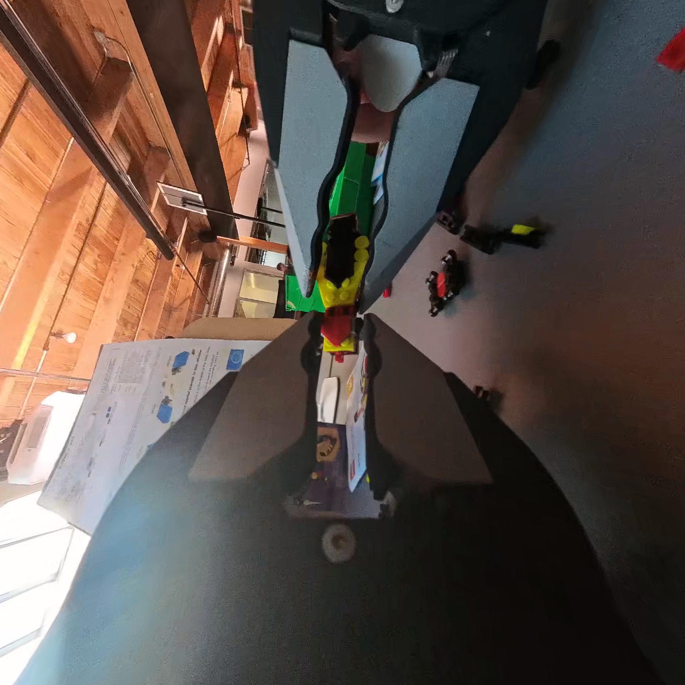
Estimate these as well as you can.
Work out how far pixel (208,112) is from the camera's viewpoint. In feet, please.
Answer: approx. 13.4 feet
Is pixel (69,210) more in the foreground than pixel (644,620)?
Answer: no
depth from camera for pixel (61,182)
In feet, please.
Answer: approx. 9.9 feet
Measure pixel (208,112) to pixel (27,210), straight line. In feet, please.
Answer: approx. 8.7 feet
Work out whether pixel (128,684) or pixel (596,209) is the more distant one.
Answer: pixel (596,209)
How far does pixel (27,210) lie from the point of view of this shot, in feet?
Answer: approx. 9.1 feet
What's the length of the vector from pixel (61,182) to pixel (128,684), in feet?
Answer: approx. 14.8 feet
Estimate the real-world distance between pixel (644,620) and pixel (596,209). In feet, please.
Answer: approx. 0.3 feet
